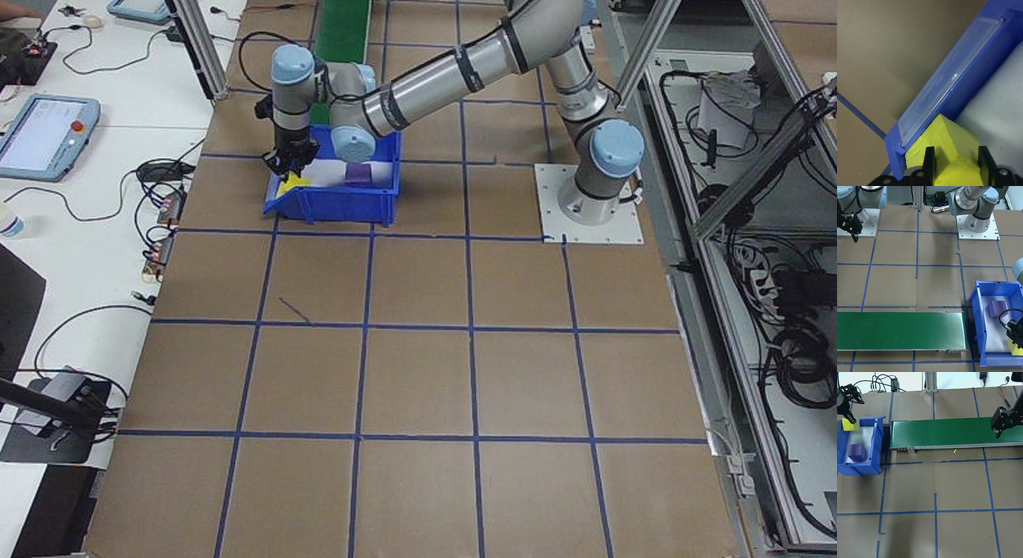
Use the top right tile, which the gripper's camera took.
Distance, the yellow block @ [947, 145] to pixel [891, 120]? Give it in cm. About 14.6 centimeters
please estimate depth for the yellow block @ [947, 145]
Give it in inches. About 5.5 inches
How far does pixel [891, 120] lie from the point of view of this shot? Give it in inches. About 10.6 inches
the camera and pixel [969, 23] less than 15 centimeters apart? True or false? False
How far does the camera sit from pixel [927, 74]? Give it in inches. About 9.7 inches
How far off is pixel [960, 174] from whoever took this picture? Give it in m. About 0.130 meters
